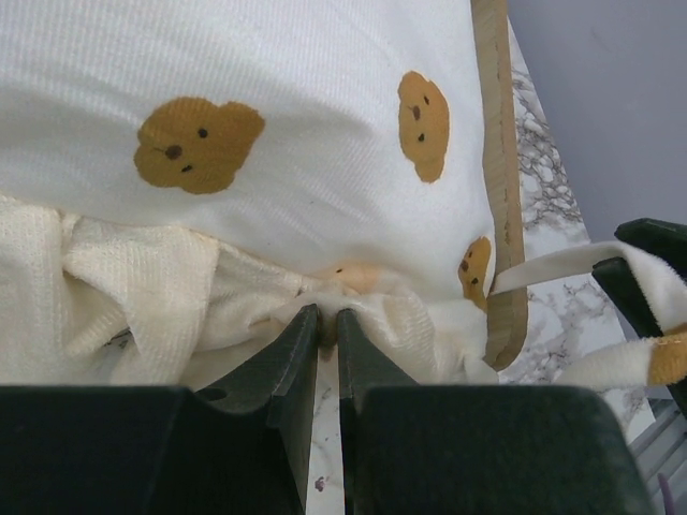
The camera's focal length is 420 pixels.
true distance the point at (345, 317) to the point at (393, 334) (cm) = 2.7
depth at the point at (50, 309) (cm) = 13.1
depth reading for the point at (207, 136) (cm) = 11.9
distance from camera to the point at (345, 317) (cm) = 13.0
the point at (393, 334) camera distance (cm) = 15.0
